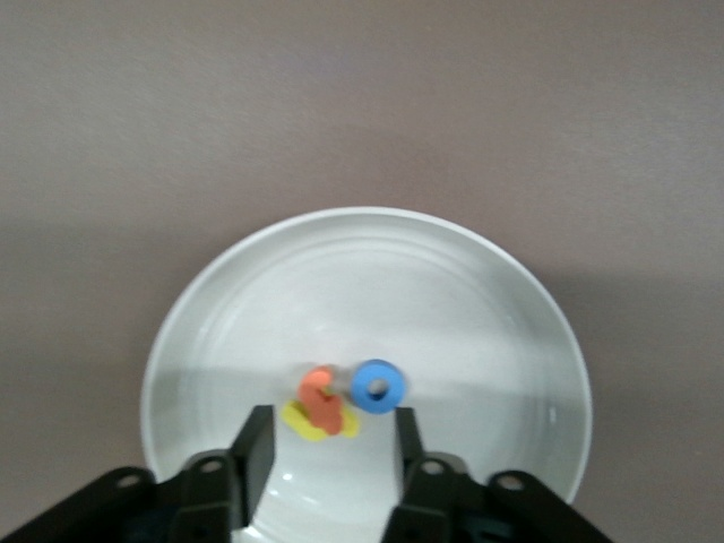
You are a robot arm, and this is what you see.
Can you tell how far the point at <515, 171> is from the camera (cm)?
about 20.0 cm
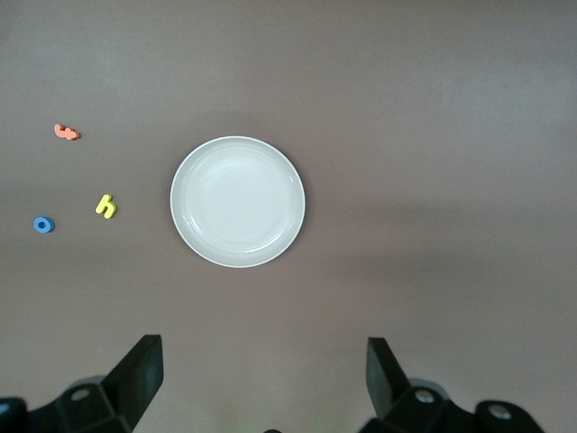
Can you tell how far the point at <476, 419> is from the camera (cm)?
about 9.8 cm
